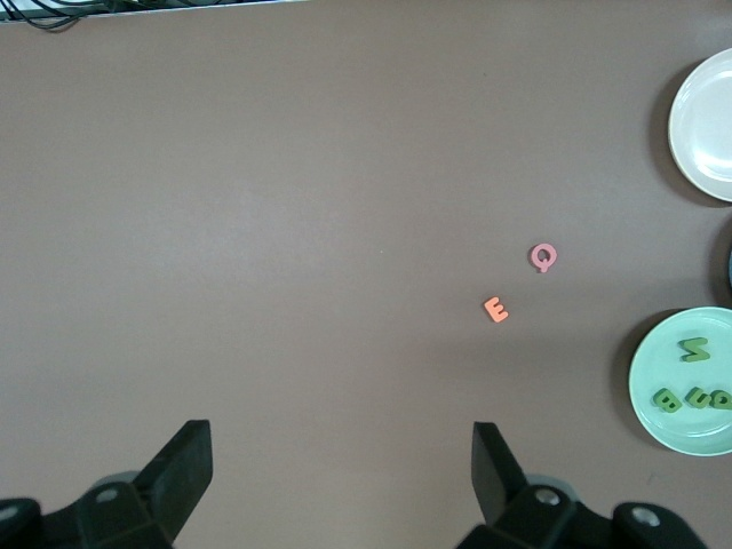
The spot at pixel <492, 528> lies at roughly 8.7 centimetres from the camera.
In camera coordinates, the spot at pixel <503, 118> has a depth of 59.6 centimetres.
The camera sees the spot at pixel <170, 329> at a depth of 62.8 centimetres.
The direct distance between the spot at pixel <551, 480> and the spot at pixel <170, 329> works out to 57.9 centimetres.
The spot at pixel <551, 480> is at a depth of 61.9 centimetres.
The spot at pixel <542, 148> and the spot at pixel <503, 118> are 6.6 centimetres apart.
